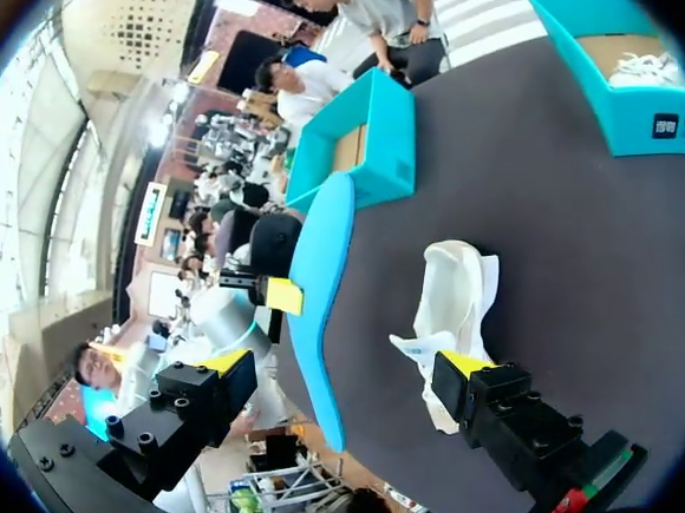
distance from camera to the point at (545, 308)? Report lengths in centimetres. 25.1
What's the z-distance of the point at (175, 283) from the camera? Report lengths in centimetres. 561.3
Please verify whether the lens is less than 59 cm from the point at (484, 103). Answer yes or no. Yes
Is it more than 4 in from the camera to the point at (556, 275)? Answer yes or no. Yes
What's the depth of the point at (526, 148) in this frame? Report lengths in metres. 0.299
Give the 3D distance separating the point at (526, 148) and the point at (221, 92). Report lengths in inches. 266.9
